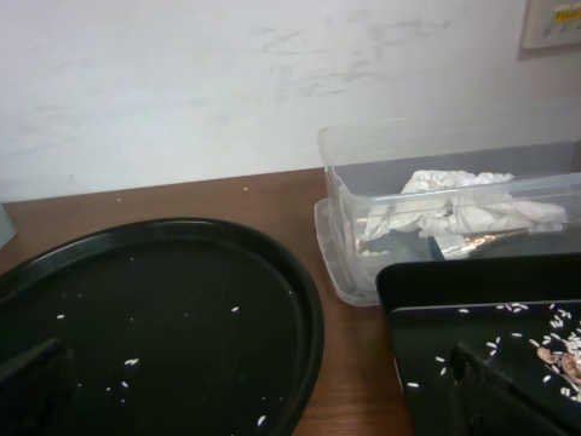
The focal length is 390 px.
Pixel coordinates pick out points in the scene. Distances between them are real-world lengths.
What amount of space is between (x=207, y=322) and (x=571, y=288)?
298mm

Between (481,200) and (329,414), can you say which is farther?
(481,200)

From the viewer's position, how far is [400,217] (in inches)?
12.28

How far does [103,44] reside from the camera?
0.522m

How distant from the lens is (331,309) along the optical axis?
1.154 ft

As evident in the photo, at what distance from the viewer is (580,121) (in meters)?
0.496

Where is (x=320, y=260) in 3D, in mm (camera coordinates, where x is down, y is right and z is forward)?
(45, 30, 415)

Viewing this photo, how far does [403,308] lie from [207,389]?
17.1cm

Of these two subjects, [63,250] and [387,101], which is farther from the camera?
[387,101]

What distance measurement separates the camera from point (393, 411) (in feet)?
0.867

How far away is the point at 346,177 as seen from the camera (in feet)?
1.575

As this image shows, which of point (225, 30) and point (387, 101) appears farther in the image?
point (387, 101)

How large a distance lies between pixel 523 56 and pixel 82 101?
0.627 metres

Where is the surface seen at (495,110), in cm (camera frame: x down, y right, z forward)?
(-15.5, 29.5, 59.2)

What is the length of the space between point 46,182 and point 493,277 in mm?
643

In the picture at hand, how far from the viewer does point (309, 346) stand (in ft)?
0.994

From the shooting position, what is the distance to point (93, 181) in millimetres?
618
